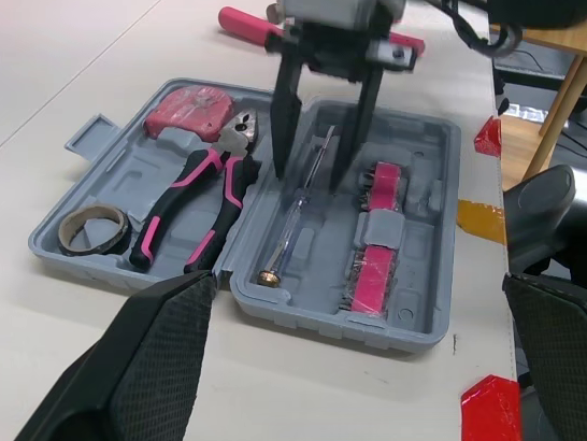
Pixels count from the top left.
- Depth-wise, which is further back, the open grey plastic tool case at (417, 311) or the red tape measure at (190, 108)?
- The red tape measure
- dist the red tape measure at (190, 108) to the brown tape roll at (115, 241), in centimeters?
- 13.9 centimeters
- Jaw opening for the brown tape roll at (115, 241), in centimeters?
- 4.3 centimeters
